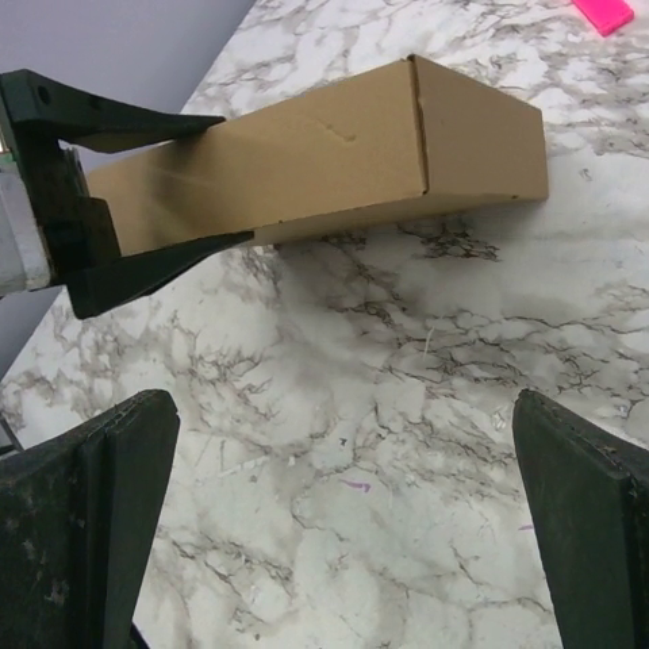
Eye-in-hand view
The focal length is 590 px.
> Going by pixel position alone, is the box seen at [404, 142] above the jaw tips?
yes
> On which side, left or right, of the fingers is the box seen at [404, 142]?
right
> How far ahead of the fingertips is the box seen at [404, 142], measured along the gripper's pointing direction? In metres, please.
approx. 0.15m
